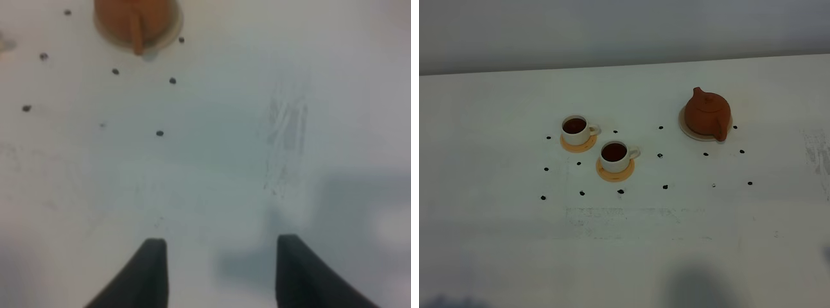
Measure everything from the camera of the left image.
### Verify: TCP axis passes within 50 millimeters of the teapot @ 136,19. Answer yes or no.
no

### Along the gripper's forward direction, how far do the fingertips have left to the teapot @ 136,19? [millimetres]
359

